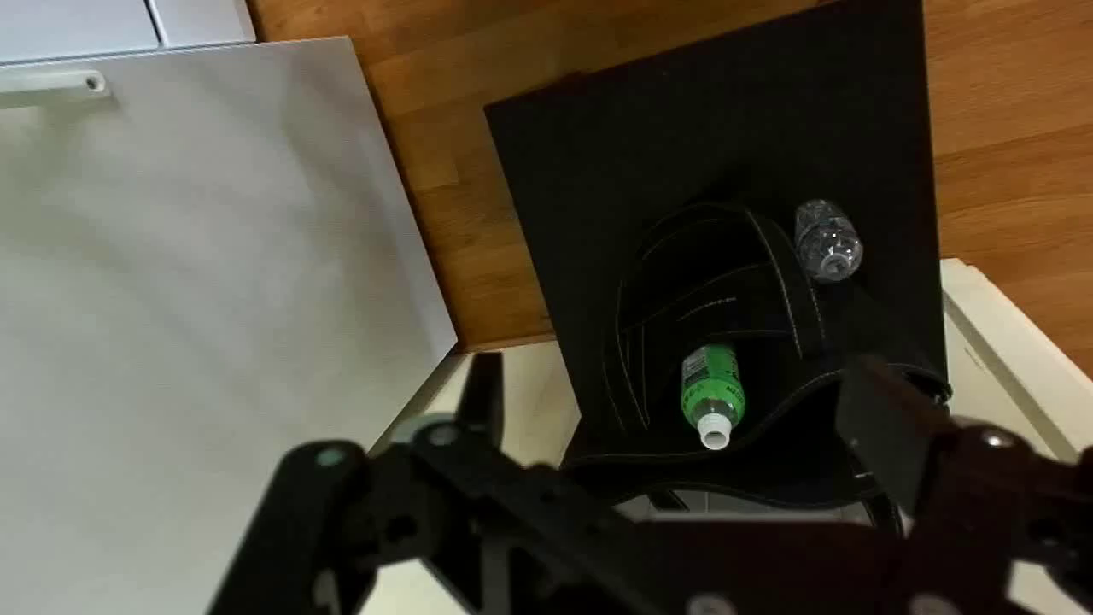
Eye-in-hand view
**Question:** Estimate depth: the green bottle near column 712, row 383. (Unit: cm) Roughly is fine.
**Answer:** Around 65 cm.

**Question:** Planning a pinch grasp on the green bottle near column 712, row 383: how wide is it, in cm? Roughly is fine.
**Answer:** Approximately 7 cm.

